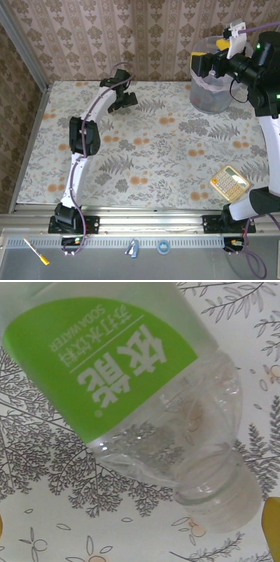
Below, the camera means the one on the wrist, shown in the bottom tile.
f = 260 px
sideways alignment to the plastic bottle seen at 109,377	0.6 cm to the left
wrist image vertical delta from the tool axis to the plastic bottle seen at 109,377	5.0 cm up
